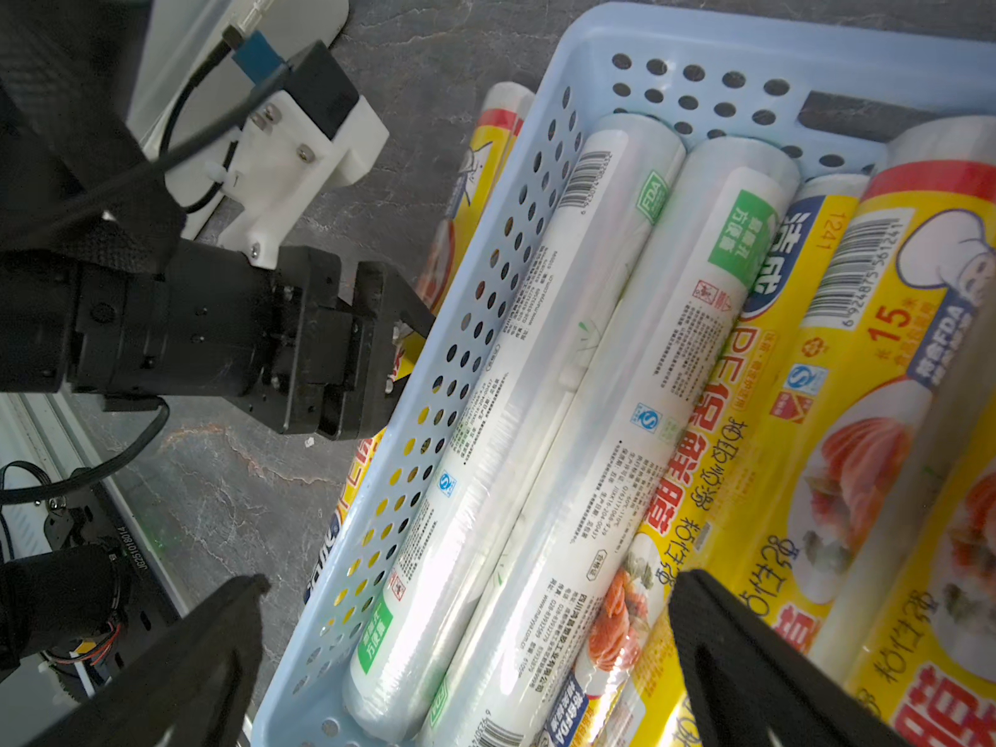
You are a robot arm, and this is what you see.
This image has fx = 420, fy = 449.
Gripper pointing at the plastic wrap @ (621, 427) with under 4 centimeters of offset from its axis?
no
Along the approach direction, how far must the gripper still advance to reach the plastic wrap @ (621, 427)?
The plastic wrap @ (621, 427) is 9.0 centimeters ahead.
